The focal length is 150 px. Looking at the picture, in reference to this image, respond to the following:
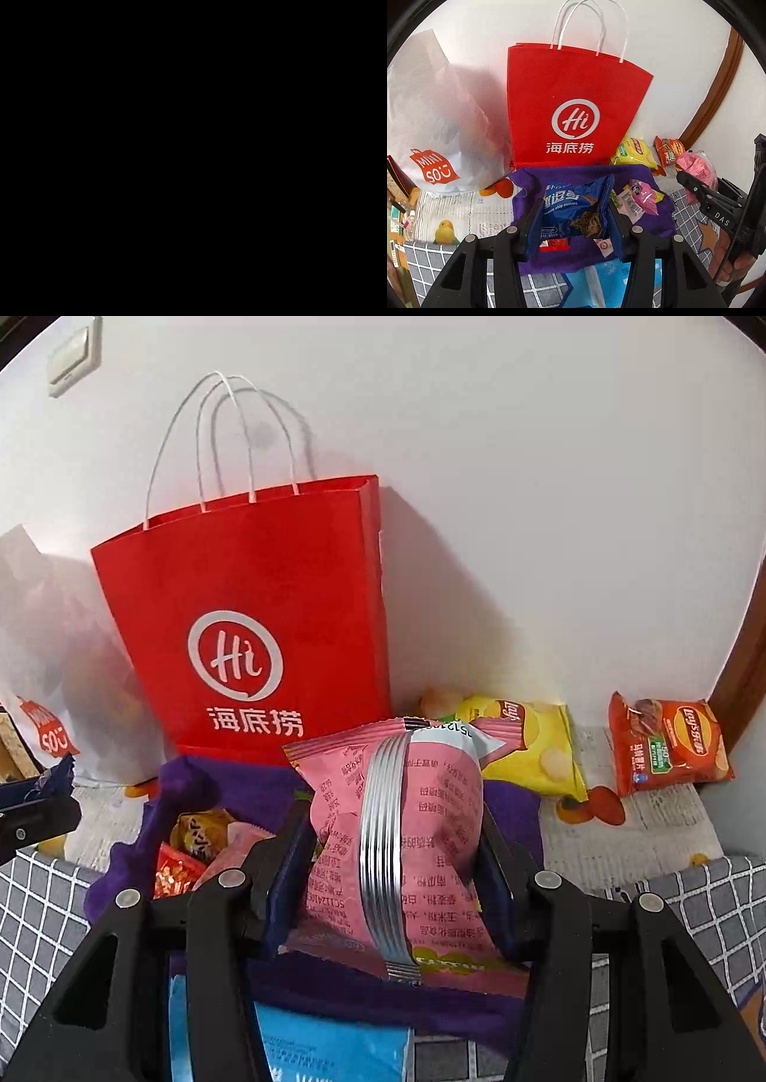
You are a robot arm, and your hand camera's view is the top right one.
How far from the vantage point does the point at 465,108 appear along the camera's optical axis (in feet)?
0.54

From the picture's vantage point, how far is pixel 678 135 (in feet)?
1.75

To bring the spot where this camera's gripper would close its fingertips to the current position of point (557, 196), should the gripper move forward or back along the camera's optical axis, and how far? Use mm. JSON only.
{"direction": "back", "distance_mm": 18}

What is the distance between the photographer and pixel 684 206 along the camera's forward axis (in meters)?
0.35

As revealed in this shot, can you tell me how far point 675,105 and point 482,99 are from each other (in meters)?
0.57

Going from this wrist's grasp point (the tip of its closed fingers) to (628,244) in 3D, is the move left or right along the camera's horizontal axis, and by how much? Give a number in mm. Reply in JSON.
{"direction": "right", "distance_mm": 30}

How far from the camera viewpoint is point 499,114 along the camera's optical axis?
0.926 feet

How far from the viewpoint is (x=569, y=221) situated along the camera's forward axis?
103mm

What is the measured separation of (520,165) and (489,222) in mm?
136

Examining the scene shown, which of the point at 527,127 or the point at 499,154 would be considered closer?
the point at 527,127

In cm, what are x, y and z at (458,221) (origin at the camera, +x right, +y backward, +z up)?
(-23.5, -21.2, -11.7)

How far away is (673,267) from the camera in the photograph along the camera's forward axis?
0.04 meters

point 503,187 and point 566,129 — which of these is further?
point 503,187

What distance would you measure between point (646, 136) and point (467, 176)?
1.809ft

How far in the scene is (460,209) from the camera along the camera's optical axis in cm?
23.0

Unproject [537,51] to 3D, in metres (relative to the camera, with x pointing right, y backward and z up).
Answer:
(-0.044, -0.135, 0.140)

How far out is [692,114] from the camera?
0.44 metres

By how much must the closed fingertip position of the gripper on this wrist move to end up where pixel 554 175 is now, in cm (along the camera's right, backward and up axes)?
(-4.3, -19.0, 1.0)

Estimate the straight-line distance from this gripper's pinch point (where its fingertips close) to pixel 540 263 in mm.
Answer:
141

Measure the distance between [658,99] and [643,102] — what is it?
0.204 feet

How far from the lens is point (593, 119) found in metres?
0.25

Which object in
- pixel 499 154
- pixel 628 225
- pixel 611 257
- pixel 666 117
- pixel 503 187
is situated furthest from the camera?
pixel 666 117

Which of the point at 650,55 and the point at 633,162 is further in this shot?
the point at 633,162

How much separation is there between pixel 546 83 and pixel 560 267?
0.893ft

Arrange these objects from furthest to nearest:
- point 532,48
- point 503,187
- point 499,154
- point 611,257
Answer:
point 503,187 > point 499,154 > point 611,257 > point 532,48

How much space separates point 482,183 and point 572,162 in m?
0.20

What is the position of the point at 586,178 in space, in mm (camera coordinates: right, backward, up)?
(30, -344, -32)
